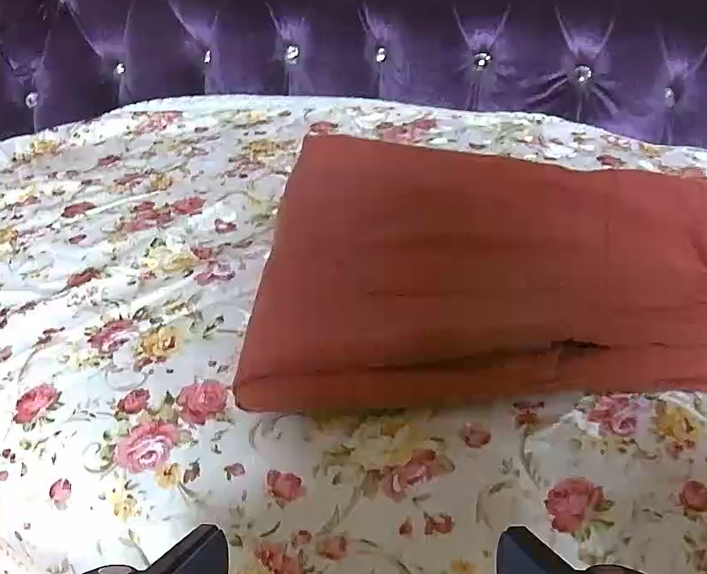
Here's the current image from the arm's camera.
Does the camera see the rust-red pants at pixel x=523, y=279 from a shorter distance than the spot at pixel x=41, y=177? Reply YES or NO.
YES
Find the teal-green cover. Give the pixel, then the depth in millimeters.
not in the image
